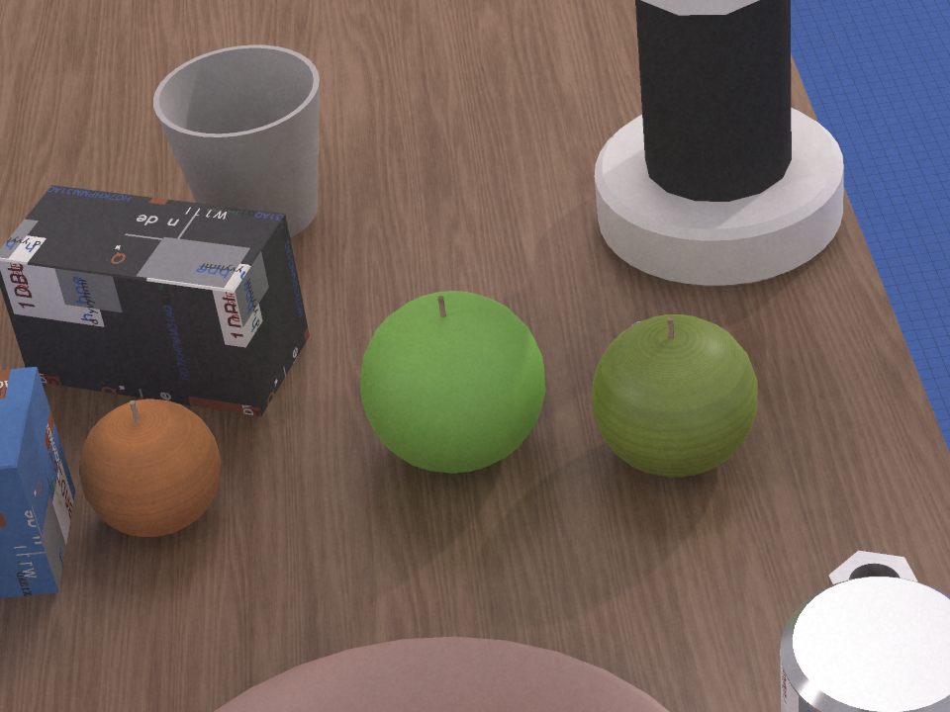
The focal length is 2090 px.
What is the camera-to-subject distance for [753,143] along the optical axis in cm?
99.1

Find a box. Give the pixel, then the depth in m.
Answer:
[155, 298], 0.946 m

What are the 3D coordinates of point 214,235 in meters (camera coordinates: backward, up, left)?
(-0.961, 0.055, 0.120)

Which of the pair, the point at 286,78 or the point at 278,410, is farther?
the point at 286,78

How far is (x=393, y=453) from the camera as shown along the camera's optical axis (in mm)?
947

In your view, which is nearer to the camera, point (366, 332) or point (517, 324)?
point (517, 324)

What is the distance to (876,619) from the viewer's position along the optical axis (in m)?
0.68

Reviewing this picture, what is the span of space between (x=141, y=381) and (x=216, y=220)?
3.36 inches

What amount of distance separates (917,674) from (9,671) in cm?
39.4

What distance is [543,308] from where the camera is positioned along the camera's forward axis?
101.6 centimetres

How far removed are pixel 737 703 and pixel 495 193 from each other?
367 mm

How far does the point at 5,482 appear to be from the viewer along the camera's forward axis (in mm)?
857

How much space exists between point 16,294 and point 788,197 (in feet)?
1.21

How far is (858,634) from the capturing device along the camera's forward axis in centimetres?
67.5

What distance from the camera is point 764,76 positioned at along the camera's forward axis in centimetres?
97.1

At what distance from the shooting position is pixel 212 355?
95.8 centimetres

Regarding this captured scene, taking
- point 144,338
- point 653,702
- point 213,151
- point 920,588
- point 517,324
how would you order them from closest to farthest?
point 920,588
point 653,702
point 517,324
point 144,338
point 213,151

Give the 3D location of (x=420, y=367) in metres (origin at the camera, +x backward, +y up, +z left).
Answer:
(-0.885, -0.005, 0.023)
